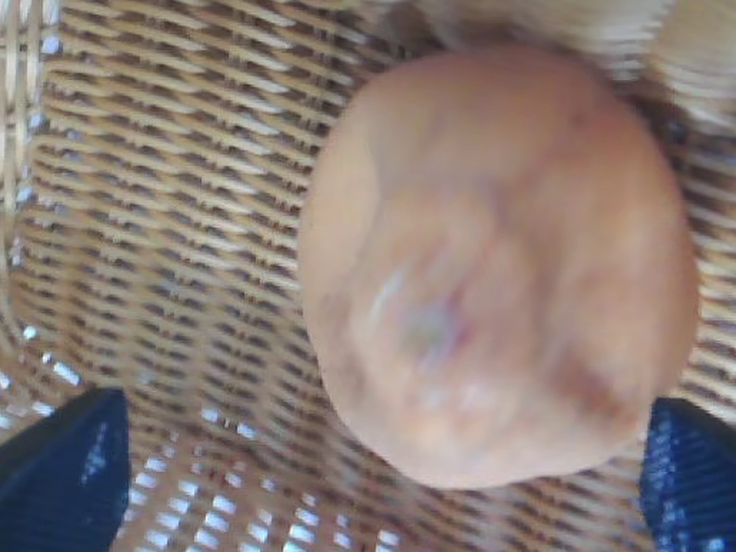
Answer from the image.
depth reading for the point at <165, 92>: 0.184 m.
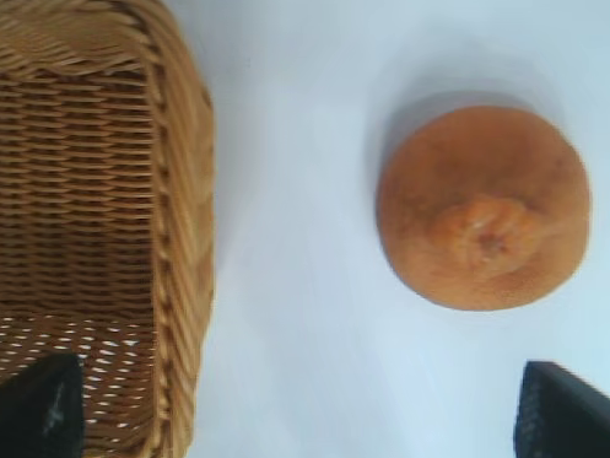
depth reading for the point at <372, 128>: 0.269 m.
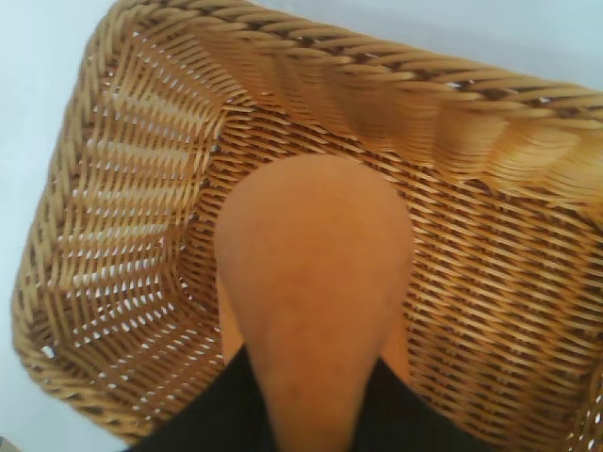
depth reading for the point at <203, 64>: 0.234 m.
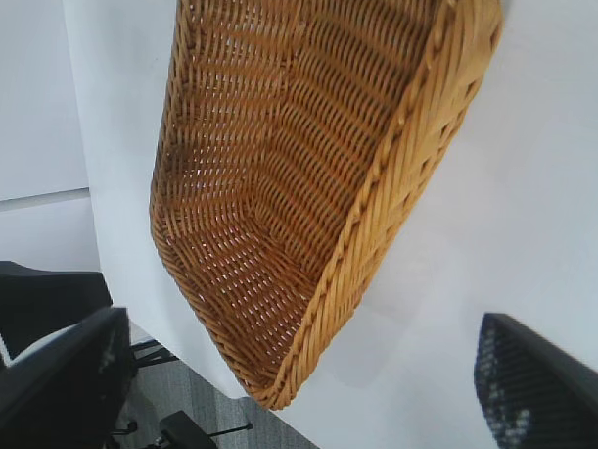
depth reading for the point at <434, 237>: 0.292 m.
